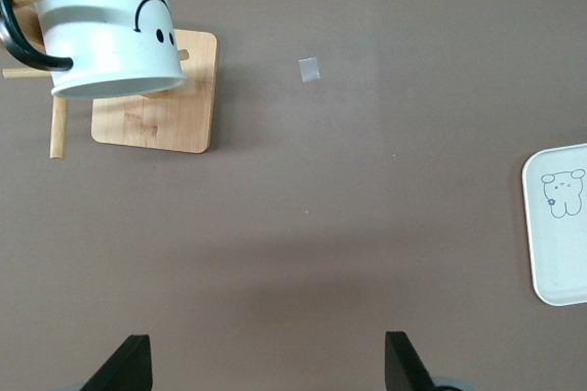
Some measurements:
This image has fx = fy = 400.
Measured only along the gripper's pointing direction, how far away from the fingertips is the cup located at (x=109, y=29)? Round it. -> 4 inches ahead.
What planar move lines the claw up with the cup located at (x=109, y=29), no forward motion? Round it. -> 4 inches to the left and 6 inches up to line up with the cup located at (x=109, y=29).
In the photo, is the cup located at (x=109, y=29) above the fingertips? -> Yes.
